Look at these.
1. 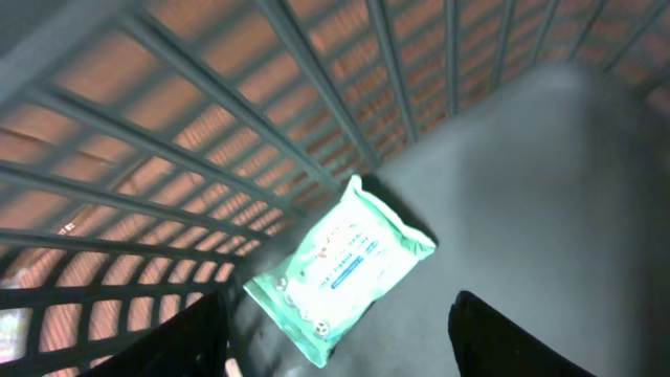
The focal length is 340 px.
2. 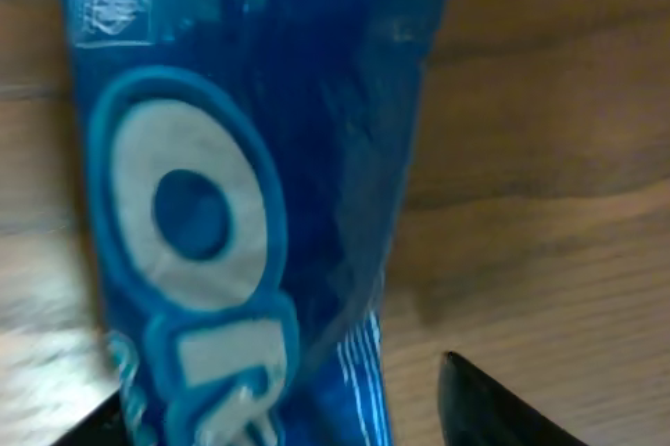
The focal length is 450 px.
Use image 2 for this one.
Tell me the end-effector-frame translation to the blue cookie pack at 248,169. Move the gripper 6 mm left, 52 mm up and 8 mm back.
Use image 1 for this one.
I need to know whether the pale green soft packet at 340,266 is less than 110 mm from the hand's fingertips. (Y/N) N
